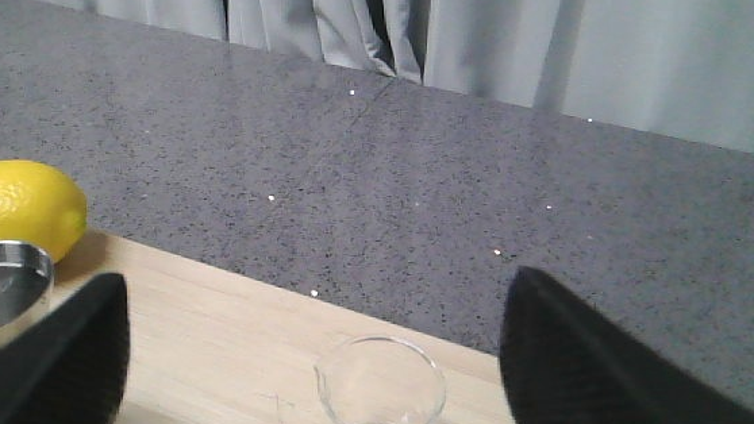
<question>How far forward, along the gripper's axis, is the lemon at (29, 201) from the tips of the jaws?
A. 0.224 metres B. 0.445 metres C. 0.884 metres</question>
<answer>A</answer>
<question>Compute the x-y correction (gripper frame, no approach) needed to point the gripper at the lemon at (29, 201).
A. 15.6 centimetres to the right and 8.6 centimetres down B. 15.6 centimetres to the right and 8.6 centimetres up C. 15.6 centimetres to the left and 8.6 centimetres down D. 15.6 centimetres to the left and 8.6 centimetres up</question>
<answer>C</answer>
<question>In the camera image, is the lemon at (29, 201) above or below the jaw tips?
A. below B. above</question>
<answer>B</answer>
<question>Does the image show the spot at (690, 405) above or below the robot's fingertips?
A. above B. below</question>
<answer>B</answer>
